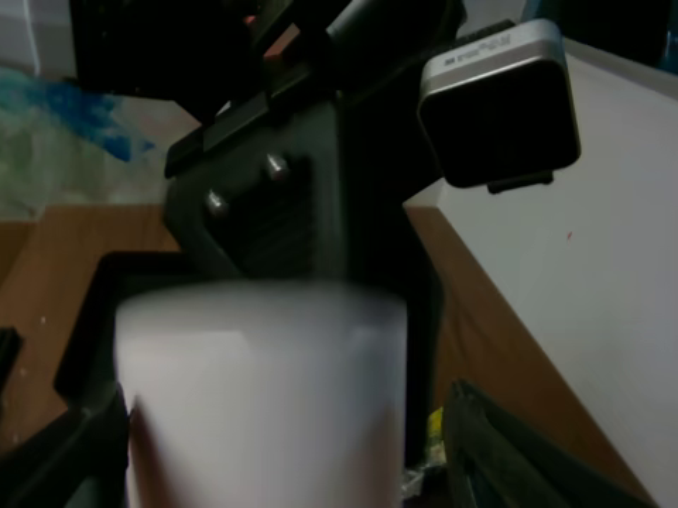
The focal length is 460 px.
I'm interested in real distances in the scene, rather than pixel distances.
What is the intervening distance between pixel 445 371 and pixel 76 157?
2.462 ft

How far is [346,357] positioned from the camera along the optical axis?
0.309 feet

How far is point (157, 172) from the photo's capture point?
2.867 ft

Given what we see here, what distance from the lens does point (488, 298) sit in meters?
0.82

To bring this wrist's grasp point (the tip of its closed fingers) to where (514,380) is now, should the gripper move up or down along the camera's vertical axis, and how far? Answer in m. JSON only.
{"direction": "down", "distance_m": 0.142}

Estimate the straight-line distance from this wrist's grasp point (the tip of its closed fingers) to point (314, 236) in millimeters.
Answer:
46

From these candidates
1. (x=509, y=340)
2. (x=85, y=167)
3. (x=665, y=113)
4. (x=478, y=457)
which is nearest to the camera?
(x=478, y=457)

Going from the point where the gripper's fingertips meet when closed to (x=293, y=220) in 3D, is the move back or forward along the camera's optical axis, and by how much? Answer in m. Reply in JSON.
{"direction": "forward", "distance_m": 0.029}

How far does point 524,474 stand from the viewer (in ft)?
0.21

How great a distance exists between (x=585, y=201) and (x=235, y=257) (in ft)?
2.10

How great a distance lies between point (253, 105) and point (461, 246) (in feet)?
2.77

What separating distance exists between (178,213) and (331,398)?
0.08m

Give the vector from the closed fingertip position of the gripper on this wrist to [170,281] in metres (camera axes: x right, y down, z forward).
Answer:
(-0.259, 0.009, 0.612)

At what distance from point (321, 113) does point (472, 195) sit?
2.765ft

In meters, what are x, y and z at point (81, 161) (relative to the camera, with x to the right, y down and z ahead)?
(-0.492, -0.177, 0.825)

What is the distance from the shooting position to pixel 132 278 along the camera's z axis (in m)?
0.70

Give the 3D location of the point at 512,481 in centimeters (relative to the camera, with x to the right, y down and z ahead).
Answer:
(2.4, 3.2, 6.6)

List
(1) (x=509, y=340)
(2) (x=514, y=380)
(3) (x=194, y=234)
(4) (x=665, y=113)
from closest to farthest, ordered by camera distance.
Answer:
(3) (x=194, y=234) < (4) (x=665, y=113) < (2) (x=514, y=380) < (1) (x=509, y=340)

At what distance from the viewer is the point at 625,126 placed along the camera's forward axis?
0.60m

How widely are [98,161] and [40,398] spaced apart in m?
0.49

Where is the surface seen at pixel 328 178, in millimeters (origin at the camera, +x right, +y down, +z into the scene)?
(-3, -20, 123)

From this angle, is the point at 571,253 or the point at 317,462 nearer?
the point at 317,462

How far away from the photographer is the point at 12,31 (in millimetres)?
163

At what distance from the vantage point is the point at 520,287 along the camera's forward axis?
778mm

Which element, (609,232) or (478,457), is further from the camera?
(609,232)

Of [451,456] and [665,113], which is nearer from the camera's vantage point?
[451,456]

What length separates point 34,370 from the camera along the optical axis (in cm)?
53.6
